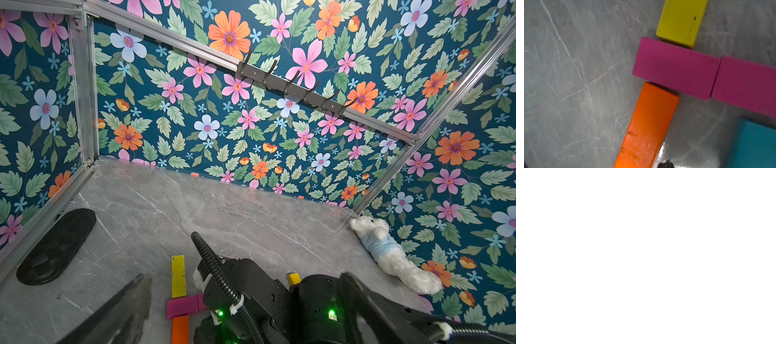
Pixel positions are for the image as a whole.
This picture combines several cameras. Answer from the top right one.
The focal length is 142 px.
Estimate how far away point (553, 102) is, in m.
0.145
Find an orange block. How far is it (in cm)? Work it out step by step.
Pixel: (645, 139)
Edges: (624, 136), (659, 150)
Apparent span = sqrt((659 - 624)**2 + (150 - 136)**2) = 38 px
Actual span ~ 2.9 cm
Distance = focal length * actual span / apparent span = 142 * 2.9 / 38 = 10.8 cm
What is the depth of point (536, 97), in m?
0.149
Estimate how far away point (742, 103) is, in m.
0.094
